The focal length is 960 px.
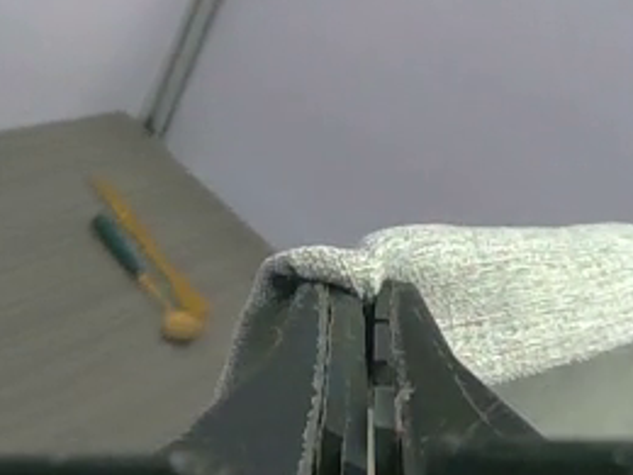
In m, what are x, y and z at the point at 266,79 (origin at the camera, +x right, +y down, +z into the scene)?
(-0.058, -0.188, 1.131)

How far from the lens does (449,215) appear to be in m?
1.021

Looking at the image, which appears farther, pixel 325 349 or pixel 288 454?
pixel 325 349

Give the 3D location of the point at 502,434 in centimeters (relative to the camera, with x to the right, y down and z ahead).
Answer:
(1.6, 1.7, 8.2)

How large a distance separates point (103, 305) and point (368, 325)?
0.829 meters

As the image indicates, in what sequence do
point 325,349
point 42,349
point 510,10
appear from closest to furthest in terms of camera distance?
point 325,349, point 42,349, point 510,10

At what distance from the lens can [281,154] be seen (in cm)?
114.2

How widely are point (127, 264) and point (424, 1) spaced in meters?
0.407

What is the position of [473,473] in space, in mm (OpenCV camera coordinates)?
(6, 8, 34)

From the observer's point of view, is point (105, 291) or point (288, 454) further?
point (105, 291)

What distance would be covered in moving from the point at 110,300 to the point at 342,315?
0.835 metres

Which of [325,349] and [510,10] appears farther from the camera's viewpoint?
[510,10]

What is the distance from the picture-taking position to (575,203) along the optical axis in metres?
0.933

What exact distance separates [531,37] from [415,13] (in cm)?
13.7

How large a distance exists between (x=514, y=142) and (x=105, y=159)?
0.466 meters

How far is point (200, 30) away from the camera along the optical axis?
116.8 cm

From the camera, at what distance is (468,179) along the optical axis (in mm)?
999

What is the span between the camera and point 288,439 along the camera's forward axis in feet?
0.272

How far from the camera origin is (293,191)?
114.3 centimetres

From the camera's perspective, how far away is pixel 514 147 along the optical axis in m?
0.958

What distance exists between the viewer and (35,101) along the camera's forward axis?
108.8 centimetres

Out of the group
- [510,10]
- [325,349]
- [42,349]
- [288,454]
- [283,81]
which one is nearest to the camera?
[288,454]

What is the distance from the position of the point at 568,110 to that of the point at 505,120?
0.070 metres
